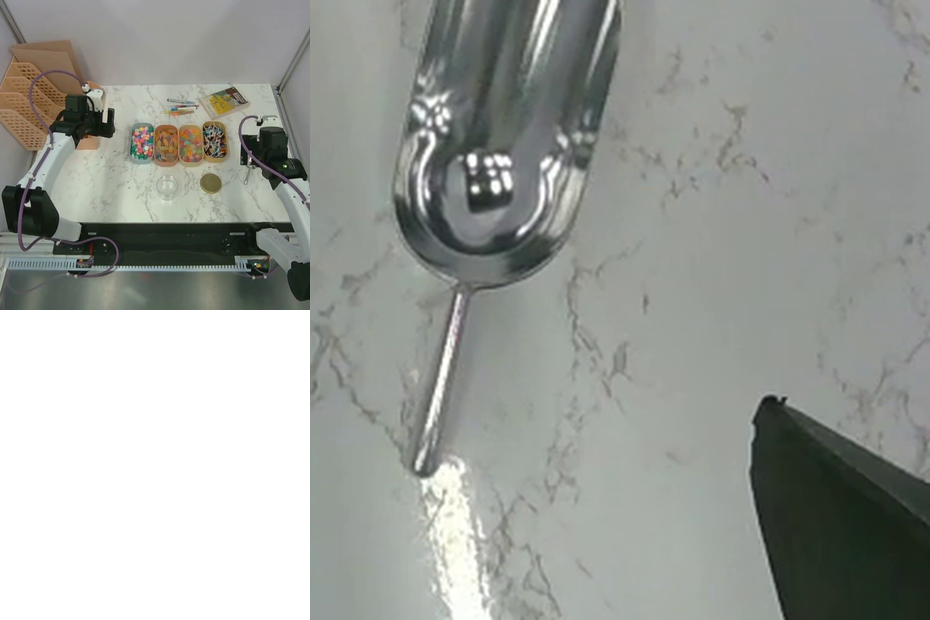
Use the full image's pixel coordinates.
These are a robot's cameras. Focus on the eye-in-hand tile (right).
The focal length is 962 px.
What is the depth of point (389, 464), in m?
0.325
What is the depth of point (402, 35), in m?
0.329
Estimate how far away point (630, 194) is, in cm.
33.9
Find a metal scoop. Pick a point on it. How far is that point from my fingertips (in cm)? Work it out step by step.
Where the fingertips would meet: pixel (476, 425), depth ~ 14.9 cm
Metal scoop: pixel (506, 152), depth ~ 32.9 cm
Ahead = object depth - fingertip depth = 32.9 - 14.9 = 18.0 cm
Right of the fingertips ~ 0.8 cm
Down from the fingertips ~ -6.8 cm
Total distance = sqrt(ahead**2 + right**2 + down**2) = sqrt(18.0**2 + 0.8**2 + (-6.8)**2) = 19.3 cm
